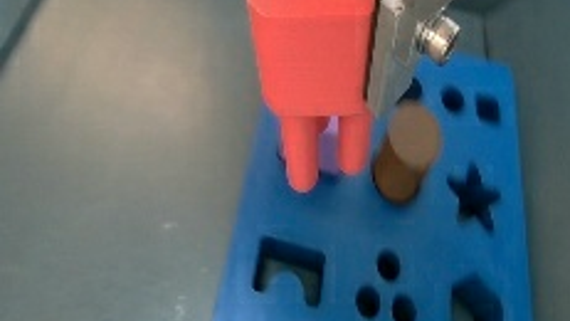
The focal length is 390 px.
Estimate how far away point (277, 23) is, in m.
0.110
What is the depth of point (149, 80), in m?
0.399
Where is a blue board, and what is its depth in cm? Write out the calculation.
Location: (428, 297)
Opposite edges: (244, 182), (523, 247)
Span in the image = √((523 - 244)² + (247 - 182)²) = 286 px
Physical span ≈ 22.6 cm
Depth = focal length · physical span / span in the image = 390 · 22.6 / 286 = 30.8 cm
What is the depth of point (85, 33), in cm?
41.7
